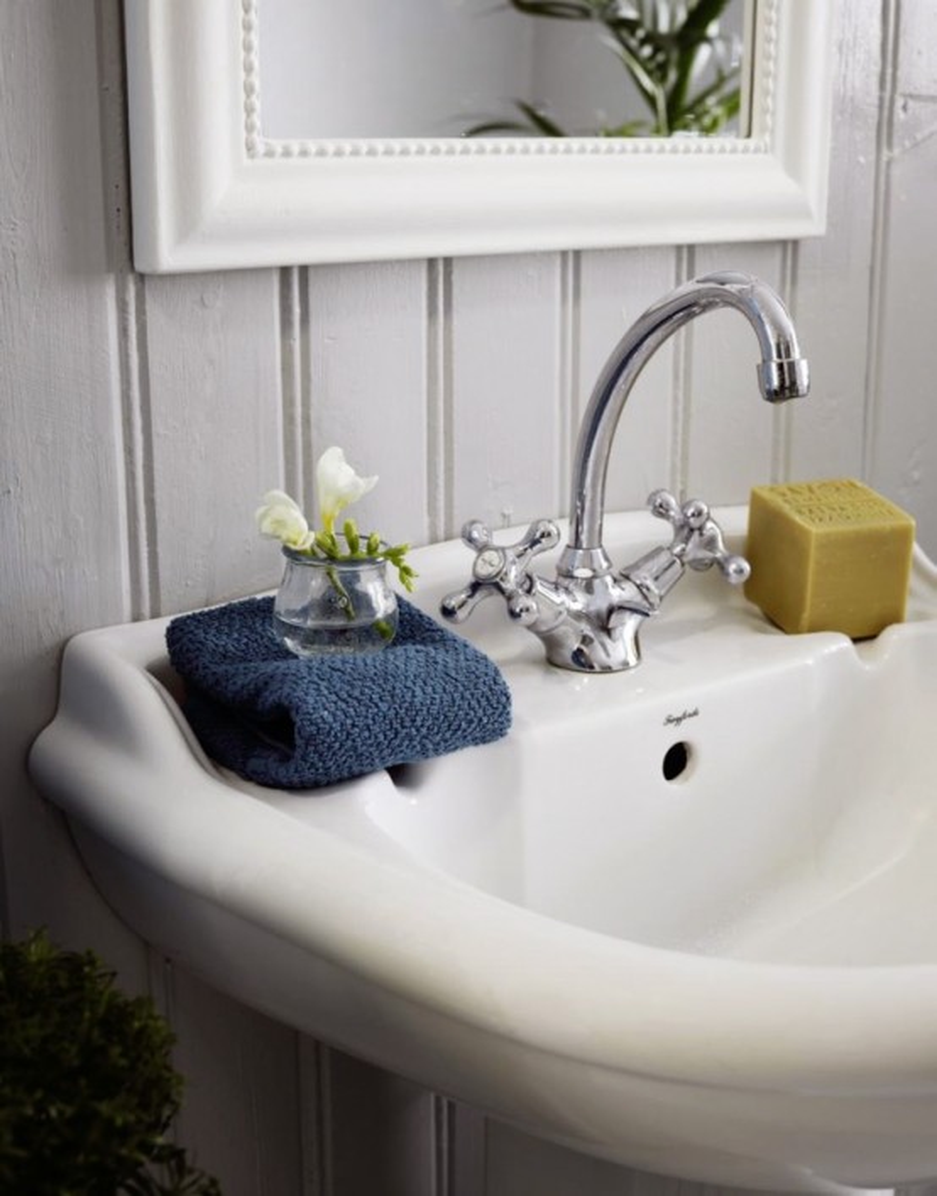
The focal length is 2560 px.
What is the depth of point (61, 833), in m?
1.272
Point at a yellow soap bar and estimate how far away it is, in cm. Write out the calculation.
Position in the image: (829, 557)
Endpoints: (748, 523), (907, 589)
Apparent size = sqrt((907 - 748)**2 + (589 - 523)**2) = 172 px
Real size ~ 9.5 cm
Distance from the camera = focal length * real size / apparent size = 2560 * 9.5 / 172 = 141.4 cm
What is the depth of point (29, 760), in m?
1.251
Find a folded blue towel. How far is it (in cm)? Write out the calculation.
Position in the image: (332, 696)
Endpoints: (186, 689), (508, 709)
Apparent size = sqrt((508 - 186)**2 + (709 - 689)**2) = 323 px
Real size ~ 15.1 cm
Distance from the camera = focal length * real size / apparent size = 2560 * 15.1 / 323 = 119.7 cm
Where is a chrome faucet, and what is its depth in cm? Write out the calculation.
Position in the image: (584, 567)
Endpoints: (543, 641), (756, 279)
Apparent size = sqrt((756 - 543)**2 + (641 - 279)**2) = 420 px
Real size ~ 21.8 cm
Distance from the camera = focal length * real size / apparent size = 2560 * 21.8 / 420 = 132.9 cm
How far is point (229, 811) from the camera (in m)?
1.146
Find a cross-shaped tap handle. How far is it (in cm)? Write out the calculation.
Position in the image: (501, 570)
Endpoints: (452, 619), (550, 521)
Apparent size = sqrt((550 - 452)**2 + (619 - 521)**2) = 139 px
Real size ~ 7.1 cm
Distance from the camera = focal length * real size / apparent size = 2560 * 7.1 / 139 = 130.8 cm
